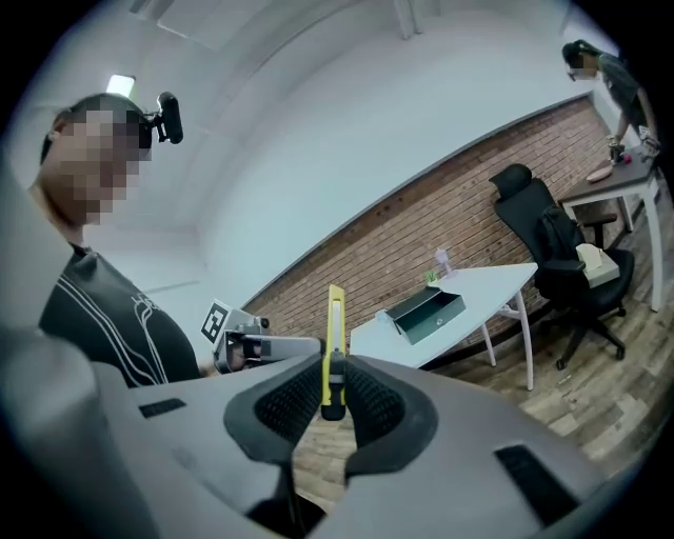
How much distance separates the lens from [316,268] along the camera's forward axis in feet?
4.583

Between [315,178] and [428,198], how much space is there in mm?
859

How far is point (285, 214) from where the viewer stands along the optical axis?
1.287 meters

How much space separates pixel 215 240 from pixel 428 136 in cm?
246.7

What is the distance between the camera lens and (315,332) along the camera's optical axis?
1.505 m

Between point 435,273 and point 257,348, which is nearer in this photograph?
point 257,348

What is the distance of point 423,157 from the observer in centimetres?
84.0

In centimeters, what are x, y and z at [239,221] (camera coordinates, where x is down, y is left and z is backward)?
(-53.7, 107.2, -152.2)

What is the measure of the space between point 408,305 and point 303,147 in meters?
1.424

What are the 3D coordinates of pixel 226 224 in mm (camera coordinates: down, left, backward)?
(-548, 1317, -1615)

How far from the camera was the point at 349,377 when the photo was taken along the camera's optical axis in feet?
0.314

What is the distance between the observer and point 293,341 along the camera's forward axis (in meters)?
0.173

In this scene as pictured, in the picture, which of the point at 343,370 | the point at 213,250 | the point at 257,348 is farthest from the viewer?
the point at 213,250

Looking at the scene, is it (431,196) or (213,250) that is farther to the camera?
(213,250)

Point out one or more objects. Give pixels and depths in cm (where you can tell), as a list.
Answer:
- knife (333,335): 11.3 cm
- box (428,313)

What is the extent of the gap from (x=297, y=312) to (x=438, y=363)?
1374 mm

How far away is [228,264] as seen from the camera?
1.695 m

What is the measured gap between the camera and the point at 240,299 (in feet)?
5.531
